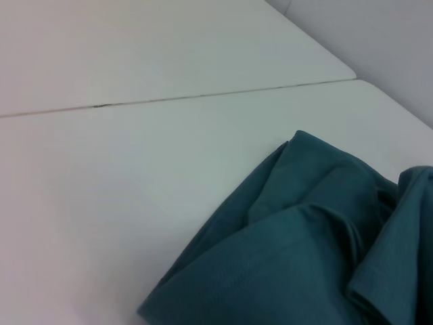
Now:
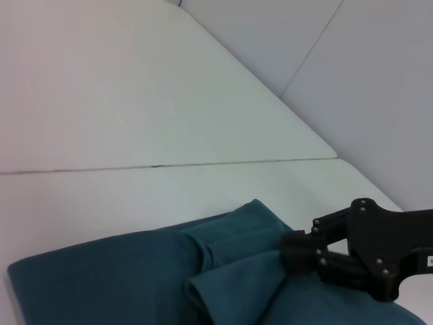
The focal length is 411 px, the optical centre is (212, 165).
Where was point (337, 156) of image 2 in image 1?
[357, 77]
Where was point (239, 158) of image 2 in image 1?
[224, 88]
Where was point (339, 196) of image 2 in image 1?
[358, 123]
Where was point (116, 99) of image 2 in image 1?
[53, 26]
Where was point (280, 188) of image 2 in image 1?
[278, 121]
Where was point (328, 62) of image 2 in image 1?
out of view
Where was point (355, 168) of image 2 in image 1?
[380, 88]
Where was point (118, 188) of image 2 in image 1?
[34, 139]
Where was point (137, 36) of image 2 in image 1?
out of view
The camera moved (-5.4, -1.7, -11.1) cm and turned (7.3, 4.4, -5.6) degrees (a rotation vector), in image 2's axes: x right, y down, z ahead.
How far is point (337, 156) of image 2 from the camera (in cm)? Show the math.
Same point in image 1: (357, 77)
Lens distortion: small
Without the rotation = (357, 77) rotated by (-7.3, -4.4, 5.6) degrees = (325, 144)
Disparity in x = 325 − 337 = -12 px
Pixels from centre = 325 − 212 = 113 px
Depth = (focal length × move right − pixels from centre × move ahead) ÷ disparity = (411 × (-5.4) − 113 × (-11.1)) ÷ (-12) = (-2219.4 − (-1254.3)) ÷ (-12) = -965.1 ÷ (-12) = 80.4 cm
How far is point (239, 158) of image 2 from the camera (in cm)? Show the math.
Same point in image 1: (224, 88)
Lens distortion: small
Without the rotation = (224, 88) rotated by (-7.3, -4.4, 5.6) degrees = (197, 141)
Disparity in x = 197 − 239 = -42 px
Pixels from centre = 197 − 212 = -15 px
Depth = (focal length × move right − pixels from centre × move ahead) ÷ disparity = (411 × (-5.4) − (-15) × (-11.1)) ÷ (-42) = (-2219.4 − 166.5) ÷ (-42) = -2385.9 ÷ (-42) = 56.8 cm
